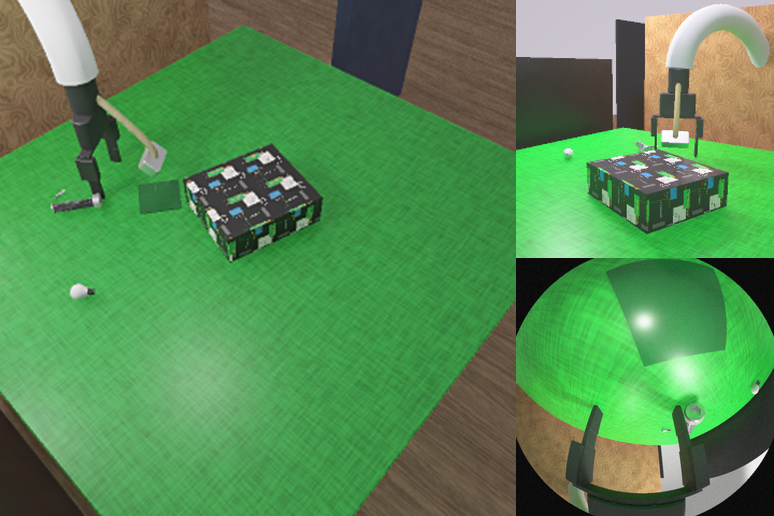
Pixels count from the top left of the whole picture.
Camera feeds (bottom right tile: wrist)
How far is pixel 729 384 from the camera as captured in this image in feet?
0.295

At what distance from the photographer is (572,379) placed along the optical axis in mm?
74

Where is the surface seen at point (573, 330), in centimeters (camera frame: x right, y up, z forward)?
(-5.7, 4.5, 4.1)

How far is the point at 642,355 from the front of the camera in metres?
0.061

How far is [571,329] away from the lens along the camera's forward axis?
0.040 meters

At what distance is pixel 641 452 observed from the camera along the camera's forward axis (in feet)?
1.380

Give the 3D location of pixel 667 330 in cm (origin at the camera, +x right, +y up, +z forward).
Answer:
(1.5, 3.9, 4.8)

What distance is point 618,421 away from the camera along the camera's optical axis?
0.461 ft

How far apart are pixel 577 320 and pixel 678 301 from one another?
7.3 cm

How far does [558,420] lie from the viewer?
244 millimetres

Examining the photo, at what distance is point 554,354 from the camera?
0.163ft

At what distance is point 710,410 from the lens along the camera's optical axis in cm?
13.9
